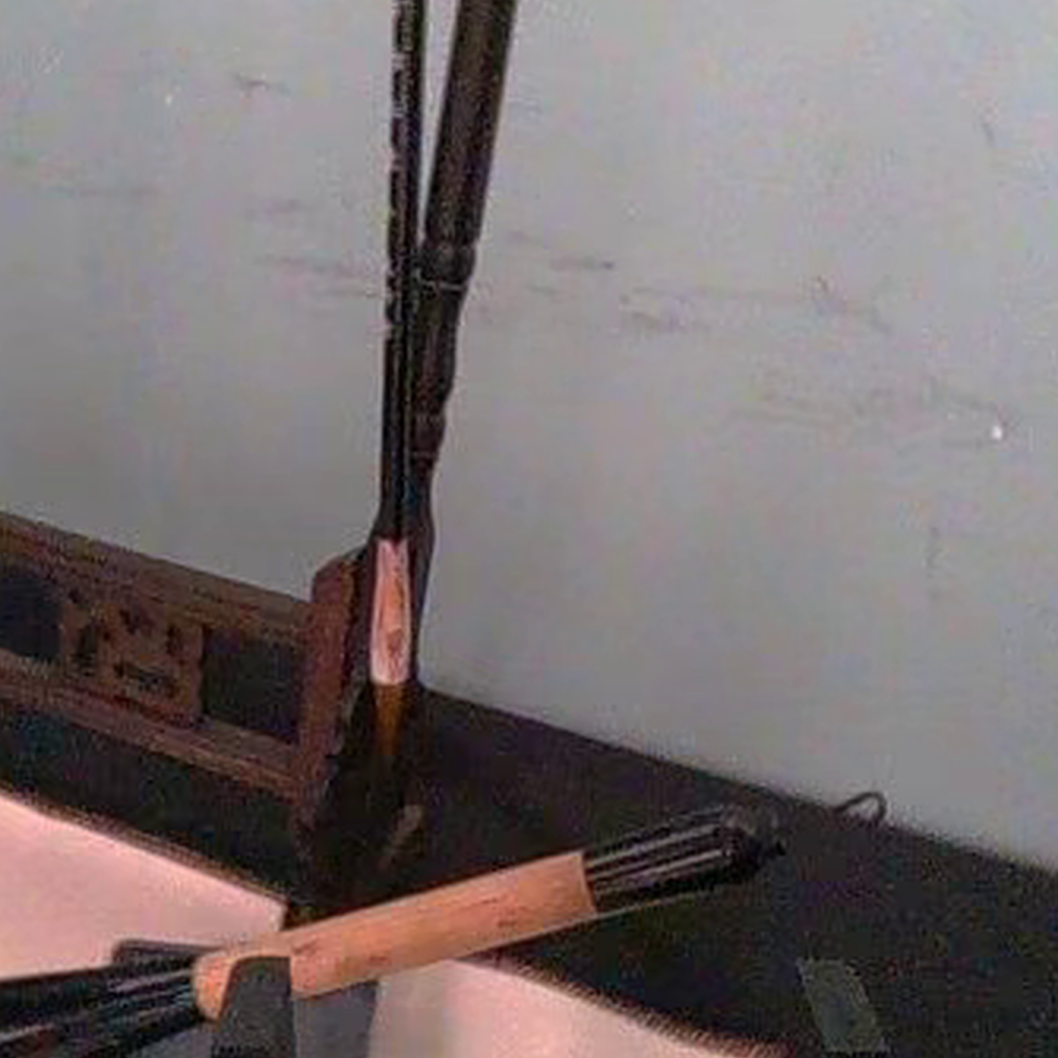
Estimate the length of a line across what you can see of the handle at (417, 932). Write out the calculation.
Actual span ~ 11.6 cm
Endpoints: (198, 995), (775, 830)
Apparent span = sqrt((775 - 198)**2 + (995 - 830)**2) = 600 px
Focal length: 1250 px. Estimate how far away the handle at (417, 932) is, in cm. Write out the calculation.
Depth = focal length * actual span / apparent span = 1250 * 11.6 / 600 = 24.2 cm
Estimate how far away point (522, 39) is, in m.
0.410
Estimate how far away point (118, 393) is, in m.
0.515
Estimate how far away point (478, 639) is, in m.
0.505
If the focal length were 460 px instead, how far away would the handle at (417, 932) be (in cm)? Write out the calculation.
Depth = focal length * actual span / apparent span = 460 * 11.6 / 600 = 8.9 cm
